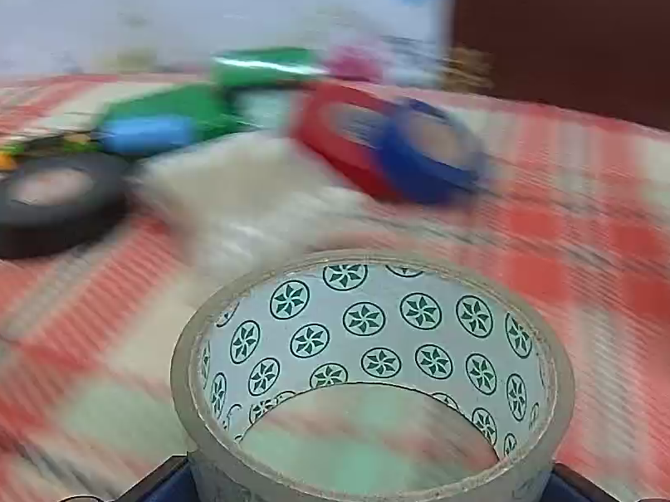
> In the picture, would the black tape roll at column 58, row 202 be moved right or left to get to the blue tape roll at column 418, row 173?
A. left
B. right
B. right
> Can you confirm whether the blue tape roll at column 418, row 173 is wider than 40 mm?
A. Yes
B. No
A. Yes
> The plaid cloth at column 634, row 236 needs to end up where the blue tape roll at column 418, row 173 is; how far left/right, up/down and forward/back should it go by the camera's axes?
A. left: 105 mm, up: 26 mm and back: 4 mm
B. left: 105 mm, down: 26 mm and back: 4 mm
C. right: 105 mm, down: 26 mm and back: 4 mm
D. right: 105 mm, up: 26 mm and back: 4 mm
A. left: 105 mm, up: 26 mm and back: 4 mm
